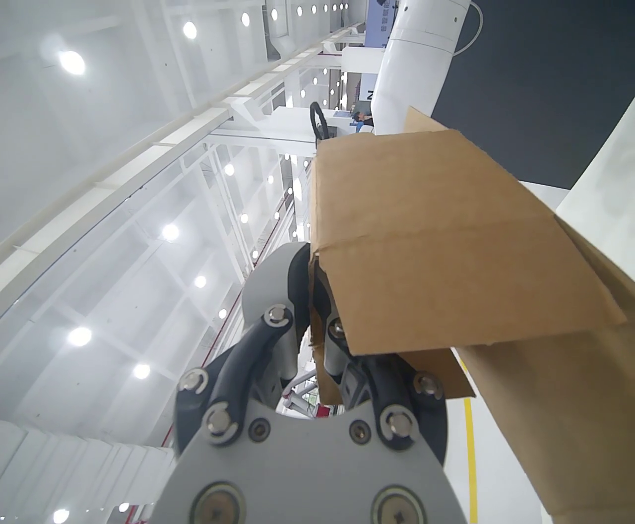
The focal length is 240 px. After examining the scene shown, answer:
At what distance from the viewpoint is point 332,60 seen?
26.216 feet

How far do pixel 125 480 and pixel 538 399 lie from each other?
22.413 feet

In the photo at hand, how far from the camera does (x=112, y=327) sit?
14.264 feet

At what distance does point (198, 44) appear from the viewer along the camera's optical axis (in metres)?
4.956

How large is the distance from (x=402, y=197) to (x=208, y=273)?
276.17 inches

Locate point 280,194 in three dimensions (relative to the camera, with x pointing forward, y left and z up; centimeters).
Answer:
(906.9, 111.8, 269.9)

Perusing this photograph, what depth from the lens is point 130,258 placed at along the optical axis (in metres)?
4.479

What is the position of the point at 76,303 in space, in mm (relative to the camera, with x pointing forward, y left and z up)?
(3732, 3903, -643)

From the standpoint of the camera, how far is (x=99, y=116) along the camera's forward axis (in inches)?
144.19

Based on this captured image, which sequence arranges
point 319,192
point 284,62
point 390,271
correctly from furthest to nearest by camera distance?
1. point 284,62
2. point 319,192
3. point 390,271

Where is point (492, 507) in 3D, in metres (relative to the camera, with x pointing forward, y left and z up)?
(1.143, -1.007, -1.336)

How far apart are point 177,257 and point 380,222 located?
6.300 meters

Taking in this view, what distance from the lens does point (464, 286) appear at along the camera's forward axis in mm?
69

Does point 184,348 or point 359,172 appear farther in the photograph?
point 184,348

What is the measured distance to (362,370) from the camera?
0.243 ft

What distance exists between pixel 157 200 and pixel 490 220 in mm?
5765

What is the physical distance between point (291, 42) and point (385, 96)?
10200 mm

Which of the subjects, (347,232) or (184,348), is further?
(184,348)

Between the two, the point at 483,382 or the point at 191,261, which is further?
the point at 191,261

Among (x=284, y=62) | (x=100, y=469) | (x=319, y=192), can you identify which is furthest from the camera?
(x=284, y=62)

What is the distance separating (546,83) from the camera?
67.0 centimetres

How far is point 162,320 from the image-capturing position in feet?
17.516

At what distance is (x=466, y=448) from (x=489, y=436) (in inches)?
12.22
